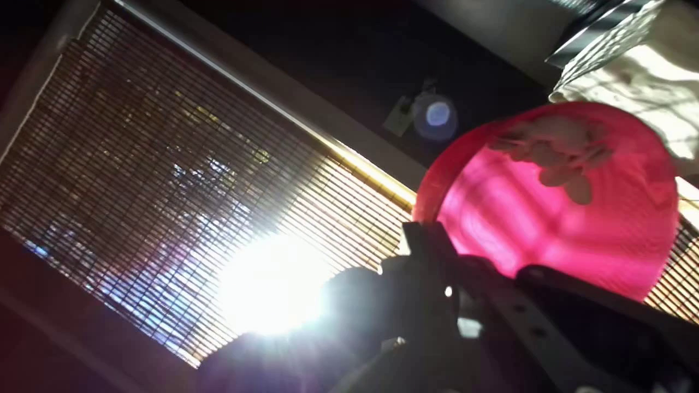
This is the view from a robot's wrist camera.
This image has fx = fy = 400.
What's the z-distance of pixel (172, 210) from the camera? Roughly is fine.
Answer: approximately 1.3 metres
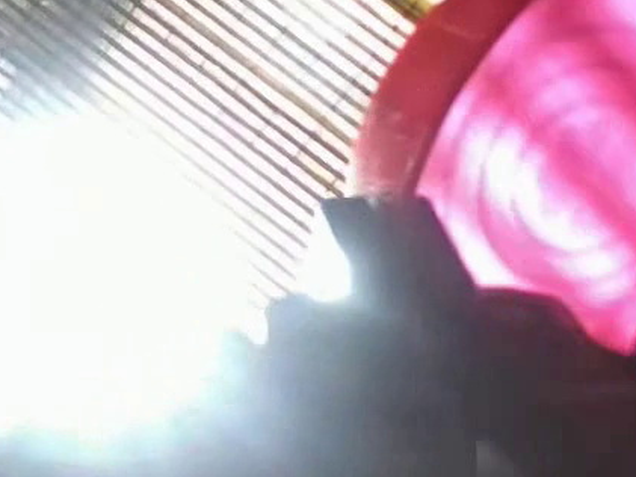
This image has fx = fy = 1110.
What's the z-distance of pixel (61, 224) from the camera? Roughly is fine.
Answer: approximately 1.3 metres
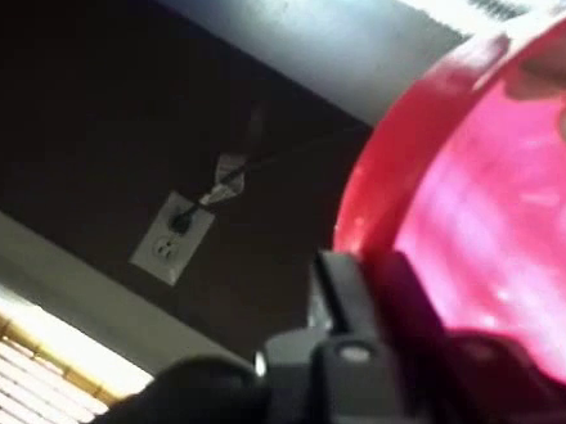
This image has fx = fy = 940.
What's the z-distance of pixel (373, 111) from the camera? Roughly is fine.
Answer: approximately 0.7 metres
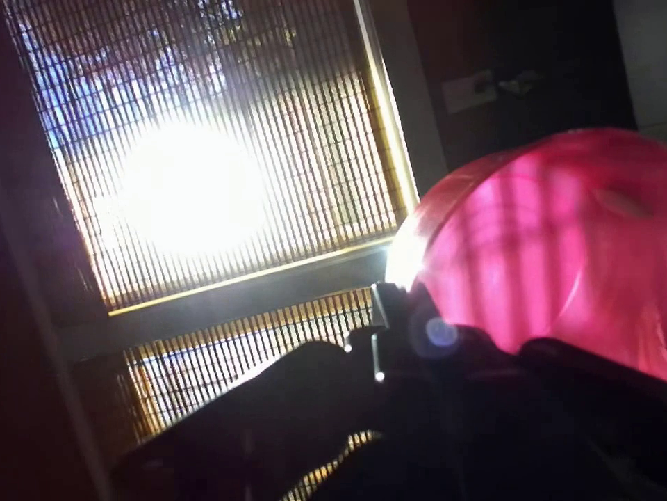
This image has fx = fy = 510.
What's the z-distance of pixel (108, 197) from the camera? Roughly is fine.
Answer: approximately 1.3 metres
